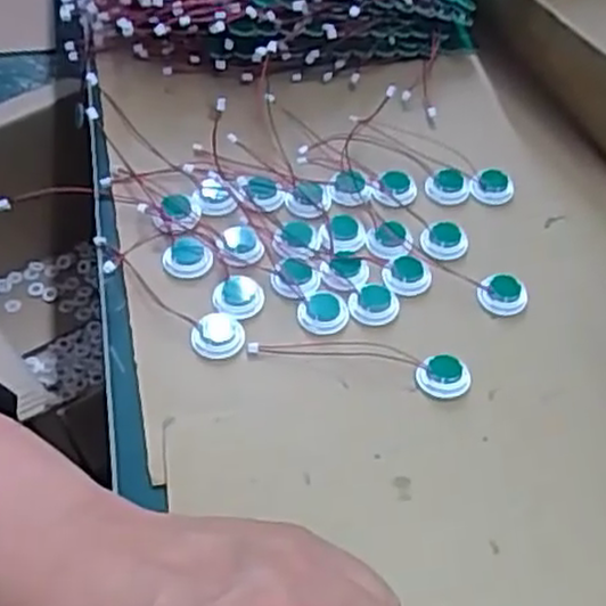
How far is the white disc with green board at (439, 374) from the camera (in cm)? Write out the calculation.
Opposite edges: (414, 377), (471, 377)
Real size ~ 2.4 cm
Size in pixels = 471 - 414 = 57 px
Focal length ~ 820 px
Distance from the camera = focal length * real size / size in pixels = 820 * 2.4 / 57 = 34.5 cm
